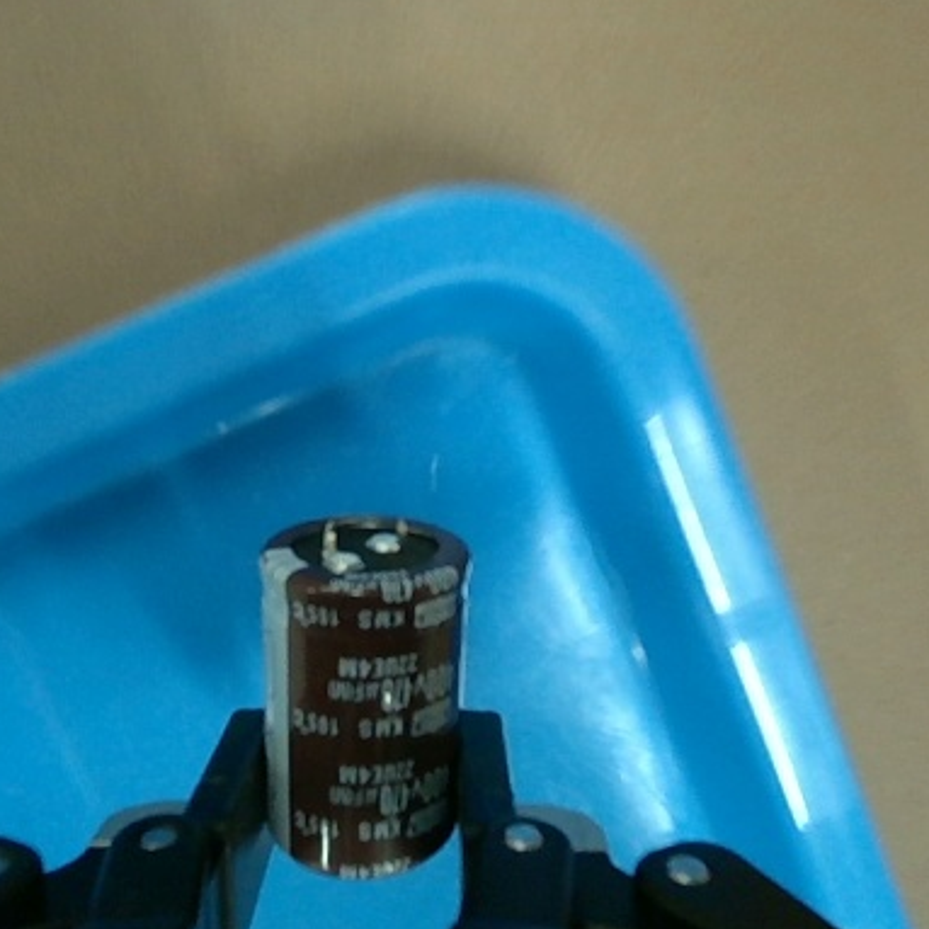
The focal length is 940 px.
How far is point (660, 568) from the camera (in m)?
0.159
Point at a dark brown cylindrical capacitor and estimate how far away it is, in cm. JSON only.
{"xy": [367, 680], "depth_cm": 12.8}
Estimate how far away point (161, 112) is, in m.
0.163
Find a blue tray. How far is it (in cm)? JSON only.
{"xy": [3, 629], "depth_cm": 17.6}
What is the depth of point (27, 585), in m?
0.174
